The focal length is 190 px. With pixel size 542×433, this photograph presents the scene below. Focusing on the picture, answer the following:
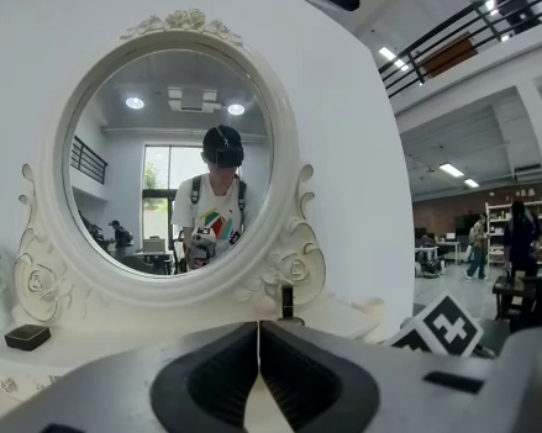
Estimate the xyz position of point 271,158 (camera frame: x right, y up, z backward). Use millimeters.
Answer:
(1, 130, -409)

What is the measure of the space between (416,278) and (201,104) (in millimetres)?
5690

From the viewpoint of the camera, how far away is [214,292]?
30.6 cm

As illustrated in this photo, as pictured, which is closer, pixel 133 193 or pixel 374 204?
pixel 133 193

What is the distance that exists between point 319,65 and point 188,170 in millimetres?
552

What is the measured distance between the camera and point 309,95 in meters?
0.47

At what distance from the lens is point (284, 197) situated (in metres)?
0.38

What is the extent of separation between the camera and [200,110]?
38.5 centimetres

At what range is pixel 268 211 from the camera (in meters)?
0.37

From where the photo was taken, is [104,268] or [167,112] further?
[167,112]

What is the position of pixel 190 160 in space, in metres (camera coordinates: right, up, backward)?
(-0.168, 0.120, -0.365)

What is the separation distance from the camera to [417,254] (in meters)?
4.47

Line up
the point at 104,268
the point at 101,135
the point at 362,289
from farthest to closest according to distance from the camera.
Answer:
the point at 362,289 → the point at 101,135 → the point at 104,268

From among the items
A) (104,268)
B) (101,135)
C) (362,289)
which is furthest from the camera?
(362,289)

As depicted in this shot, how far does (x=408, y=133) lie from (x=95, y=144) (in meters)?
3.21

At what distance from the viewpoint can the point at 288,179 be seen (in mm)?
387

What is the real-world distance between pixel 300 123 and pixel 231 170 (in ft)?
0.69

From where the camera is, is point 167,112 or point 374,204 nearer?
point 167,112

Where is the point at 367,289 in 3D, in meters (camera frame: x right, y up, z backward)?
(0.287, -0.211, -0.496)

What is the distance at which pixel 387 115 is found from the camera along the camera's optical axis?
2.345ft

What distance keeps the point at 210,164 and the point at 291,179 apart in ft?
0.57

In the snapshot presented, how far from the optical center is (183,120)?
37.0cm

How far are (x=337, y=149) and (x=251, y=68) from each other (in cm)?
30.8
